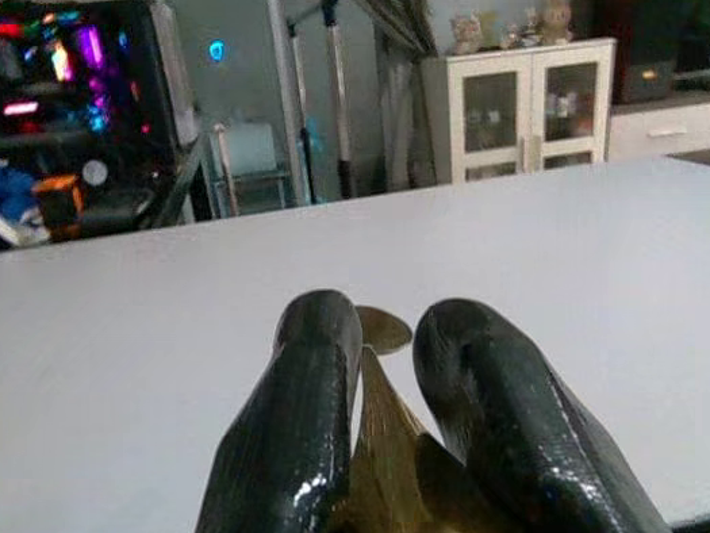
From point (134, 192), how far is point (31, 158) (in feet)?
0.696

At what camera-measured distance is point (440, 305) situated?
0.315 ft

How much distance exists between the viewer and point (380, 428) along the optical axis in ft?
0.275

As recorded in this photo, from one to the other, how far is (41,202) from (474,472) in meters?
0.956

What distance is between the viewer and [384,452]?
0.253ft

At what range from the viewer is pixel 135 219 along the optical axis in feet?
2.942

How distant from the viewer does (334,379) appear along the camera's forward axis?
0.235 feet

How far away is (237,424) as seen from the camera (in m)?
0.067

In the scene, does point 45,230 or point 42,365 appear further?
point 45,230

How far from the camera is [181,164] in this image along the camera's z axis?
1179 mm

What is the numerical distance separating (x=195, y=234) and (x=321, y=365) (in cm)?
77.7

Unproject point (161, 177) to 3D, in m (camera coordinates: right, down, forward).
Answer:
(-0.380, -0.173, 1.073)

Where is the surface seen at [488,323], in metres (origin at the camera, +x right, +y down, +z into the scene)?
(0.020, 0.009, 0.083)

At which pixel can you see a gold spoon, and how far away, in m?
(410, 495), 0.068 m

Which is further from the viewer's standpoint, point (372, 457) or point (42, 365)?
point (42, 365)

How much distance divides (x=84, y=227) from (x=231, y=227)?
0.862 ft

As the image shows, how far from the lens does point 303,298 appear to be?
0.095 m

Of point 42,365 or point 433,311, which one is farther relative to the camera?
point 42,365
